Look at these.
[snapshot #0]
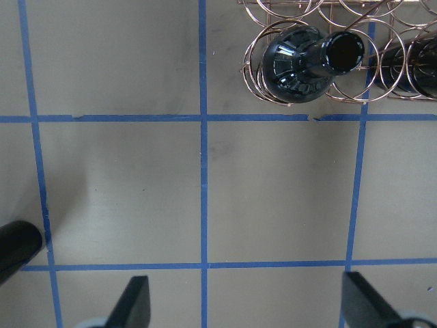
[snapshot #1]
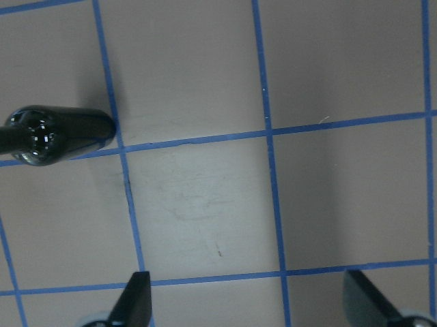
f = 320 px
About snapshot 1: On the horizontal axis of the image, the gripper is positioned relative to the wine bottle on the right.
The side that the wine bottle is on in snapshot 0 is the right.
